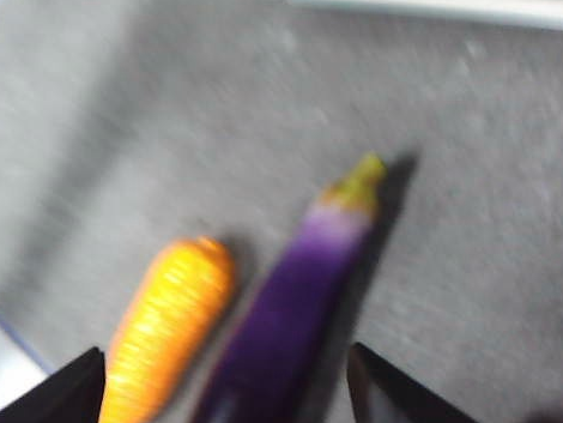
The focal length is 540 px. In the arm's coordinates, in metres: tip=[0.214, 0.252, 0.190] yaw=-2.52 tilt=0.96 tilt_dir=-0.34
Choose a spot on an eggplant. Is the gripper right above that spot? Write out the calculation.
Eggplant: at (282, 344)
Spot straight below the gripper: (456, 405)
Error right in the image ≈ -0.062 m
Error up in the image ≈ 0.026 m
Image right, in the arm's axes = (cos(yaw), sin(yaw)) = (cos(-2.52), sin(-2.52)) = (-0.813, -0.582)
Image up, in the arm's axes = (-sin(yaw), cos(yaw)) = (0.582, -0.813)
Move = error right × image right + error up × image up = -0.062 × (-0.813, -0.582) + 0.026 × (0.582, -0.813) = (0.066, 0.015) m
Target = tip + move = (0.214, 0.252) + (0.066, 0.015) = (0.280, 0.267) m
Length of the move = √(0.066² + 0.015²) = 0.068 m
Lined up (within 0.02 m)? 0.068 ≥ 0.02, so no
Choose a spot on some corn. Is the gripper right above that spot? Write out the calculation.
Corn: at (162, 331)
Spot straight below the gripper: (456, 405)
Error right in the image ≈ -0.148 m
Error up in the image ≈ 0.044 m
Image right, in the arm's axes = (cos(yaw), sin(yaw)) = (cos(-2.52), sin(-2.52)) = (-0.813, -0.582)
Image up, in the arm's axes = (-sin(yaw), cos(yaw)) = (0.582, -0.813)
Move = error right × image right + error up × image up = -0.148 × (-0.813, -0.582) + 0.044 × (0.582, -0.813) = (0.146, 0.050) m
Target = tip + move = (0.214, 0.252) + (0.146, 0.050) = (0.360, 0.302) m
Length of the move = √(0.146² + 0.050²) = 0.154 m
Lined up (within 0.02 m)? 0.154 ≥ 0.02, so no
